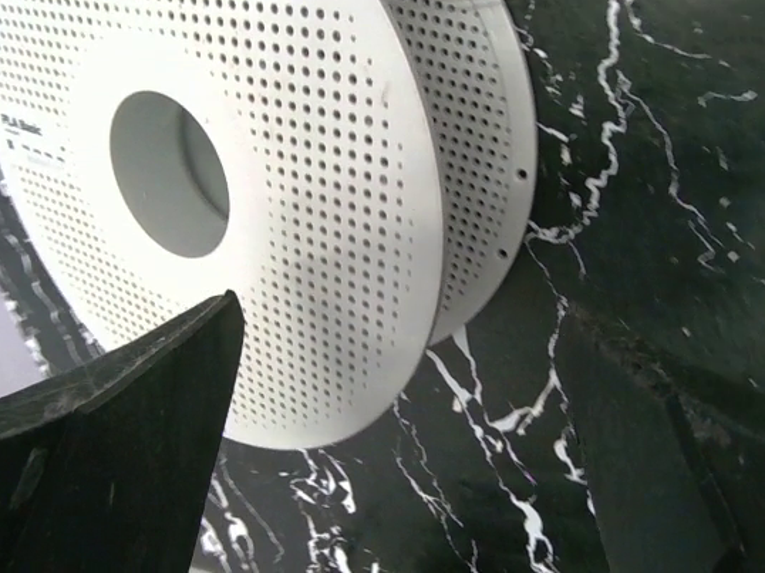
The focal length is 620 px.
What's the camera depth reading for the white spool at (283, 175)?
The camera sees the white spool at (283, 175) at a depth of 16.5 cm.
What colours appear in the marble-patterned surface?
The marble-patterned surface is black with white veins.
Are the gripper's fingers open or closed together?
The gripper's fingers are open, with a clear gap between them.
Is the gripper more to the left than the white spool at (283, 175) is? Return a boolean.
False
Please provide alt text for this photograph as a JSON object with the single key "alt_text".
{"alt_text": "A white spool with perforated flanges on a black marble-patterned surface, with dark gripper fingers in the foreground."}
